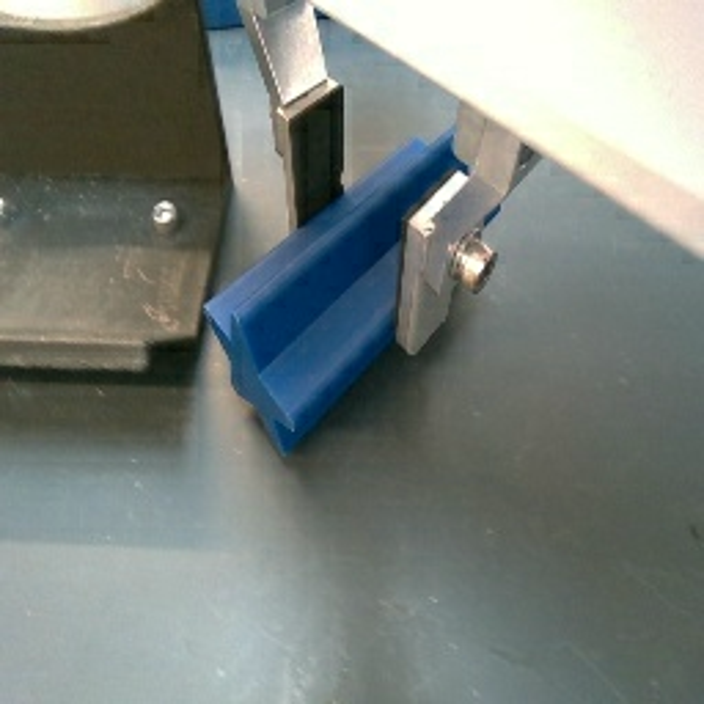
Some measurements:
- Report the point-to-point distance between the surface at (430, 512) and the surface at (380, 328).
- It comes to 4.8 cm.
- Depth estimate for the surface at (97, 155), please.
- Looks like 19.2 cm.
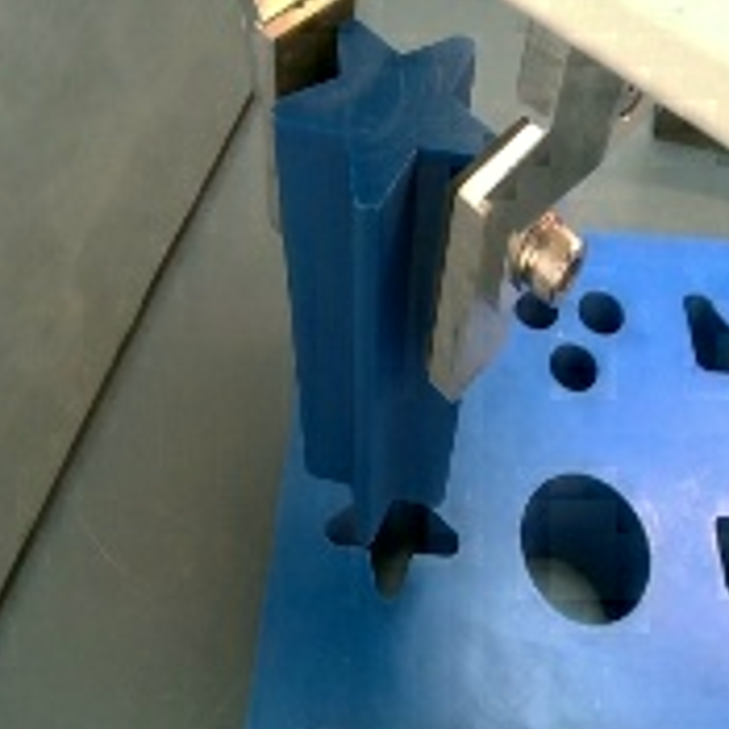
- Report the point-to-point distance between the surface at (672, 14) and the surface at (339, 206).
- It comes to 6.7 cm.
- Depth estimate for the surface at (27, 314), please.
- Looks like 29.4 cm.
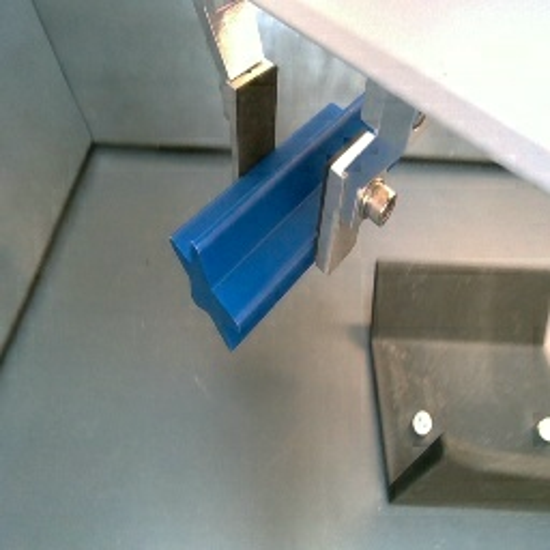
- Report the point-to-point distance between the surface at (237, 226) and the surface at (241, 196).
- It comes to 1.0 cm.
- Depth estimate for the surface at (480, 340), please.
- Looks like 22.9 cm.
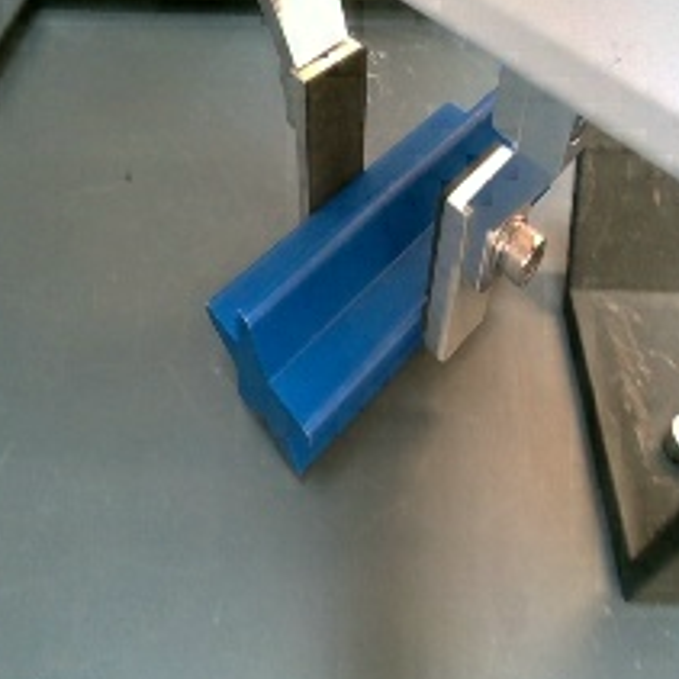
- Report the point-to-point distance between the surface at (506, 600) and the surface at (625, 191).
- It comes to 10.7 cm.
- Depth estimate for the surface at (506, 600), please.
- Looks like 12.9 cm.
